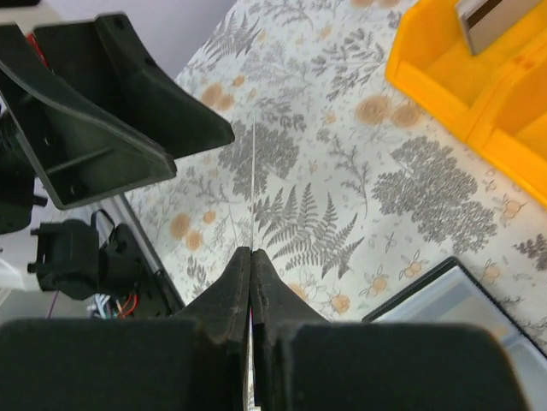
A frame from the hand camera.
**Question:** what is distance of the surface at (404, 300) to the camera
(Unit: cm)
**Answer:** 34.3 centimeters.

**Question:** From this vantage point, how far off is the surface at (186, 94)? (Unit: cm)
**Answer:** 22.1 centimeters.

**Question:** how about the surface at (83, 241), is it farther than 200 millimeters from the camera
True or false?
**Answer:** True.

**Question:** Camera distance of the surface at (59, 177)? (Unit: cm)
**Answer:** 20.1 centimeters.

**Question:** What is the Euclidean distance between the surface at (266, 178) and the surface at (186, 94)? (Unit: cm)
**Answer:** 26.7 centimeters.

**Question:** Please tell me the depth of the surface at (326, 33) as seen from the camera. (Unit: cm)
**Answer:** 51.7 centimeters.

